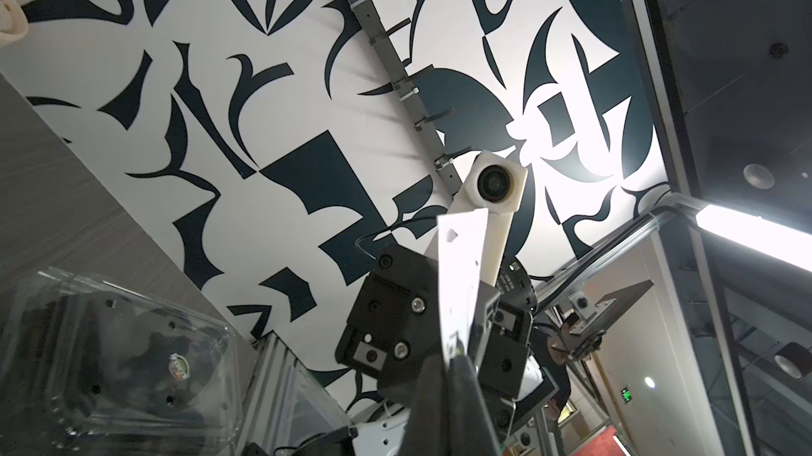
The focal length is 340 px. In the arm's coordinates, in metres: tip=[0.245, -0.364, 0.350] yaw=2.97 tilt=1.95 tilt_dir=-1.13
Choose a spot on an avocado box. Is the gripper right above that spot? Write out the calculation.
Avocado box: at (102, 380)
Going straight down, the gripper lands at: (441, 376)
Gap right in the picture ≈ -0.107 m
Gap up in the picture ≈ 0.183 m
Picture right, in the arm's axes = (cos(yaw), sin(yaw)) = (cos(2.97), sin(2.97)) = (-0.985, 0.171)
Picture up, in the arm's axes = (-sin(yaw), cos(yaw)) = (-0.171, -0.985)
Move = gap right · picture right + gap up · picture up = -0.107 · (-0.985, 0.171) + 0.183 · (-0.171, -0.985) = (0.074, -0.199) m
Target = tip + move = (0.245, -0.364) + (0.074, -0.199) = (0.319, -0.563) m
Distance to move = √(0.074² + (-0.199)²) = 0.212 m
Lined up (within 0.02 m)? 0.212 ≥ 0.02, so no
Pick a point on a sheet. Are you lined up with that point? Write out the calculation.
Sheet: at (459, 280)
Going straight down, the gripper lands at: (441, 376)
Gap right in the picture ≈ -0.017 m (measured in the arm's xy plane; from this camera angle, the point appears right of the landing spot)
Gap up in the picture ≈ -0.003 m
Picture right, in the arm's axes = (cos(yaw), sin(yaw)) = (cos(2.97), sin(2.97)) = (-0.985, 0.171)
Picture up, in the arm's axes = (-sin(yaw), cos(yaw)) = (-0.171, -0.985)
Move = gap right · picture right + gap up · picture up = -0.017 · (-0.985, 0.171) + (-0.003) · (-0.171, -0.985) = (0.017, 0.000) m
Target = tip + move = (0.245, -0.364) + (0.017, 0.000) = (0.262, -0.364) m
Distance to move = √(0.017² + 0.000²) = 0.017 m
Lined up (within 0.02 m)? 0.017 < 0.02, so yes
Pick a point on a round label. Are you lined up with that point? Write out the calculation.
Round label: at (180, 367)
Going straight down, the gripper lands at: (441, 376)
Gap right in the picture ≈ -0.096 m
Gap up in the picture ≈ 0.256 m
Picture right, in the arm's axes = (cos(yaw), sin(yaw)) = (cos(2.97), sin(2.97)) = (-0.985, 0.171)
Picture up, in the arm's axes = (-sin(yaw), cos(yaw)) = (-0.171, -0.985)
Move = gap right · picture right + gap up · picture up = -0.096 · (-0.985, 0.171) + 0.256 · (-0.171, -0.985) = (0.051, -0.269) m
Target = tip + move = (0.245, -0.364) + (0.051, -0.269) = (0.296, -0.633) m
Distance to move = √(0.051² + (-0.269)²) = 0.274 m
Lined up (within 0.02 m)? 0.274 ≥ 0.02, so no
